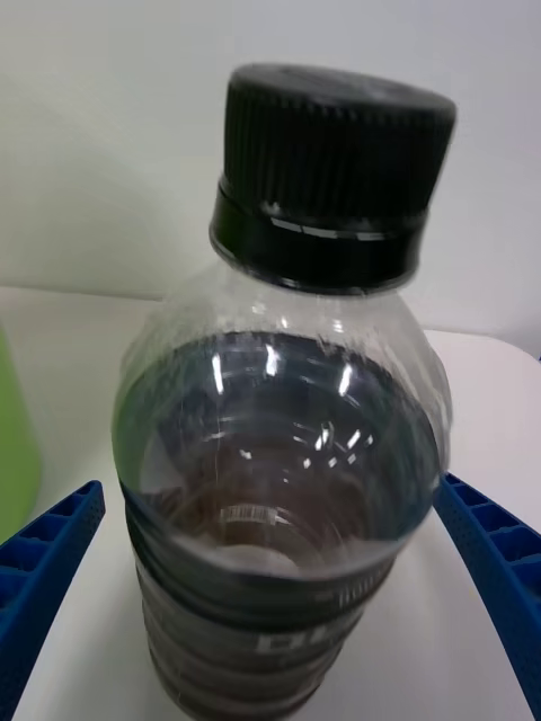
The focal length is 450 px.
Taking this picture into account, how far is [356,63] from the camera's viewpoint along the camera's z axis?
25.1 cm

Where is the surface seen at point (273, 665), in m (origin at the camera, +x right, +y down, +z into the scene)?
(0.002, 0.071, 0.104)

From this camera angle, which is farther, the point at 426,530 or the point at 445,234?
the point at 445,234

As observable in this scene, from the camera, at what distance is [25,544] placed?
108 millimetres

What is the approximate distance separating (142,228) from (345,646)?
0.919 ft

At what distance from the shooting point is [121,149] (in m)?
0.281

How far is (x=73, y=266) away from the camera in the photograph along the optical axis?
33.8 cm

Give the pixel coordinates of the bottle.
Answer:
(281, 452)

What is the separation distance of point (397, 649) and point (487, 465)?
0.125 meters

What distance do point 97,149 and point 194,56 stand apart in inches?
3.29

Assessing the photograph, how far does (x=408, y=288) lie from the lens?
1.152 ft

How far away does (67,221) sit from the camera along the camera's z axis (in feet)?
1.029

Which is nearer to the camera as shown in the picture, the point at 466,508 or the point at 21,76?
the point at 466,508

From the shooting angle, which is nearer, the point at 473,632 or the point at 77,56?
the point at 473,632

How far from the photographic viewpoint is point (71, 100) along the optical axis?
0.264 meters

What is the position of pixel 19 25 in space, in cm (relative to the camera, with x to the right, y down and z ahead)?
(-13.5, -18.6, 24.1)

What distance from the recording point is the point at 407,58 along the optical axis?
0.250 metres

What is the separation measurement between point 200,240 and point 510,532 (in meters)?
0.273
